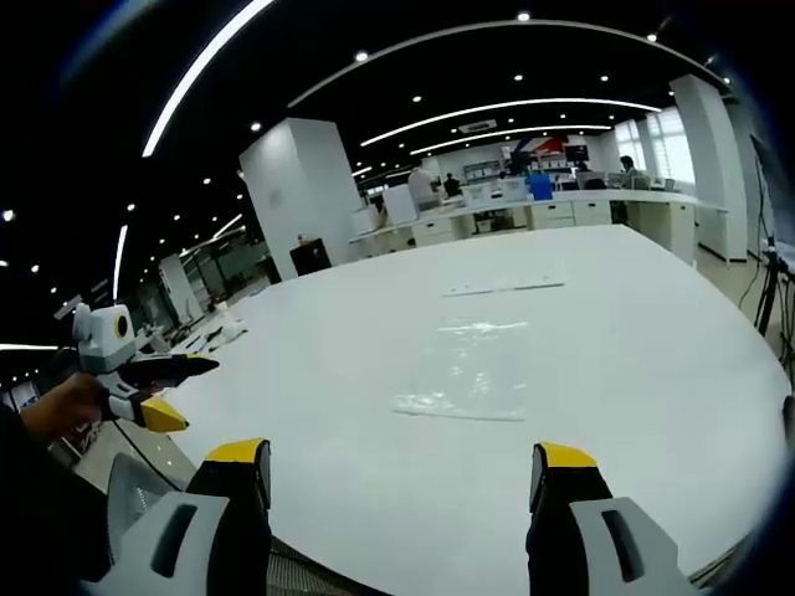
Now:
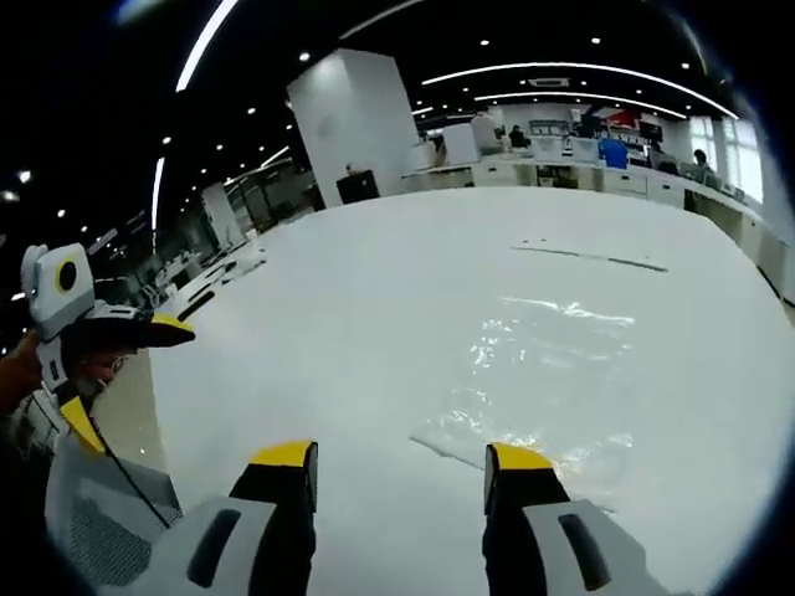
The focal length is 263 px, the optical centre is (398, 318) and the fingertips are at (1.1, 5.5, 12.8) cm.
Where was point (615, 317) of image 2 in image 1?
[517, 332]
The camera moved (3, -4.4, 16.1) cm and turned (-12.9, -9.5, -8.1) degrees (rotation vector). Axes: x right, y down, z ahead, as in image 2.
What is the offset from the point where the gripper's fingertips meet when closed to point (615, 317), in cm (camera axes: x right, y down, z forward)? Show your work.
Same point in image 1: (517, 332)
Lens distortion: too large to triangulate
Depth ≈ 22.3 cm
Right of the camera ≈ 24.5 cm
Down from the camera ≈ -0.2 cm
From the fingertips = (right, down, depth) - fingertips = (24.5, -0.2, 22.3) - (1.1, 5.5, 12.8) = (23.4, -5.7, 9.5) cm
Is that point where the fingertips would close? no
